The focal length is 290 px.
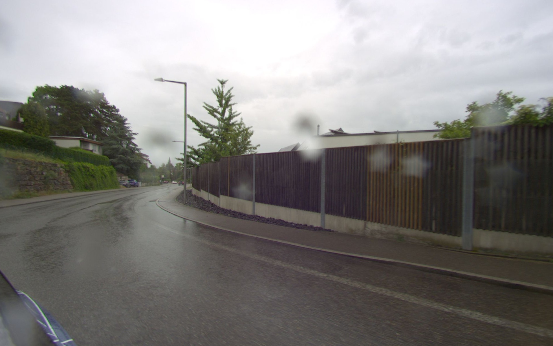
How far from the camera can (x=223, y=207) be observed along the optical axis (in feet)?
49.1

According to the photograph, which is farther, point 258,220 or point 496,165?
point 258,220

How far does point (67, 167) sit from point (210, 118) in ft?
65.3

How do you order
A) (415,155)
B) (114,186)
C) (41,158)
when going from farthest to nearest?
1. (114,186)
2. (41,158)
3. (415,155)

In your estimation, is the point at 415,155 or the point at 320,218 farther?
the point at 320,218

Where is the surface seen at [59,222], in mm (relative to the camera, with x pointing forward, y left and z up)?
(11575, 8780, -1966)

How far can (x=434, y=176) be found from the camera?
641 centimetres

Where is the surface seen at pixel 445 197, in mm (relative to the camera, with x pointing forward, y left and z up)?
(6167, -3574, -499)

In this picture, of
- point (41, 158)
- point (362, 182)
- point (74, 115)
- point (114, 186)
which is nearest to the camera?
point (362, 182)

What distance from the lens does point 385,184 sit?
729 cm

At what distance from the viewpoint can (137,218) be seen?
13.5 meters

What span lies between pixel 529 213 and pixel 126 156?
71400 mm

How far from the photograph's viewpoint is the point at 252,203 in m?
12.2

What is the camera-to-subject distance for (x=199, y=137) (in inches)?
983

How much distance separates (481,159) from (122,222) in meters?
12.2

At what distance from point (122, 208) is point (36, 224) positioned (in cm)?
856

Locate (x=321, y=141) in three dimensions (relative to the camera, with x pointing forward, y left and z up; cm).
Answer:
(1901, -293, 202)

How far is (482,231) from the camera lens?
5.71m

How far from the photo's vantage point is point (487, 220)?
5.64m

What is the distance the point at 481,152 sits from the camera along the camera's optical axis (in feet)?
18.9

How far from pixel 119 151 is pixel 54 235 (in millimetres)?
63091

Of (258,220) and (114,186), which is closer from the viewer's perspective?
(258,220)

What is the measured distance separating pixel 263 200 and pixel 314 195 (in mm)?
2893
